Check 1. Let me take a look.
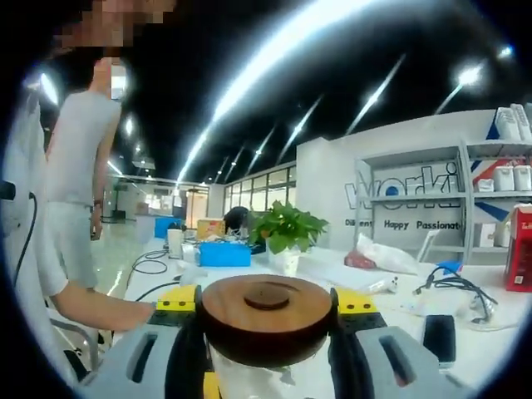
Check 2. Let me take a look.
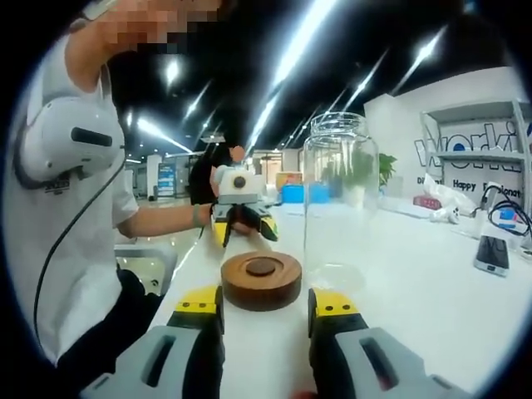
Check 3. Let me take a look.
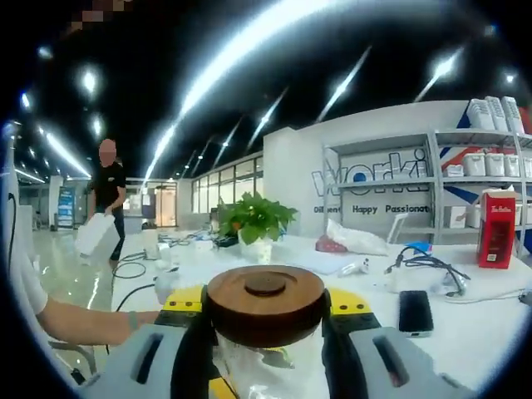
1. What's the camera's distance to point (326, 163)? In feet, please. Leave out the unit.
8.0
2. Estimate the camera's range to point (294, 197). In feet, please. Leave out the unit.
11.0
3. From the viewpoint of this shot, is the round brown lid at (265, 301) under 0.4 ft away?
yes
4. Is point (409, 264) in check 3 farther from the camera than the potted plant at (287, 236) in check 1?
no
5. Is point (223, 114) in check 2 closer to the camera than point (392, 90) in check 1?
no
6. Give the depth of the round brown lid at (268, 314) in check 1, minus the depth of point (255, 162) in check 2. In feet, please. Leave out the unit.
-17.4
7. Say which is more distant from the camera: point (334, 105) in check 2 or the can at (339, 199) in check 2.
point (334, 105) in check 2
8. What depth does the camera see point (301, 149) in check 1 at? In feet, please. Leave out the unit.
12.6
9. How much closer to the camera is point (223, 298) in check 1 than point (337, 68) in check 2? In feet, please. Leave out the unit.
7.2
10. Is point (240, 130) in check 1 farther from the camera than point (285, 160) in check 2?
no
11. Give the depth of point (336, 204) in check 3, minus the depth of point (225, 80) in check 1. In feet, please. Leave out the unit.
2.2
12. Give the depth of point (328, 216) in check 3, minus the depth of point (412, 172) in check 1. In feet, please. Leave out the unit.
2.9
